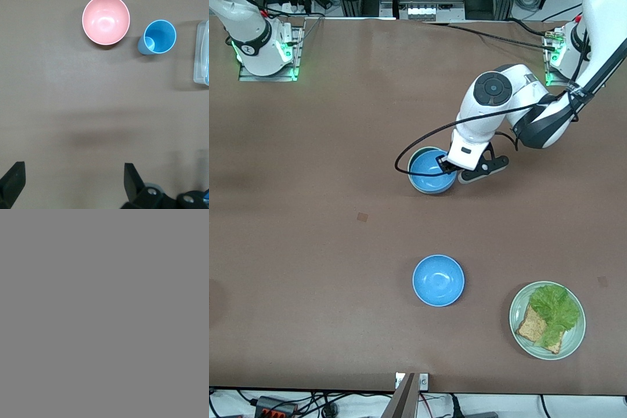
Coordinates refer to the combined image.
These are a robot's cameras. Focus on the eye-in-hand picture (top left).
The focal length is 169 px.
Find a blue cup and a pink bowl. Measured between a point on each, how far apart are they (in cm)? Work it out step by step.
Blue cup: pixel (159, 37), depth ≈ 49.1 cm
Pink bowl: pixel (105, 21), depth ≈ 51.3 cm
Difference in the image plane ≈ 16.6 cm
Depth difference = 51.3 - 49.1 = 2.2 cm
Total distance = √(difference in the image plane² + depth difference²) = √(16.6² + 2.2²) = 16.7 cm
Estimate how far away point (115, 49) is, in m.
0.54
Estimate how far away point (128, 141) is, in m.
0.57
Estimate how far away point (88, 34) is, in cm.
49.2
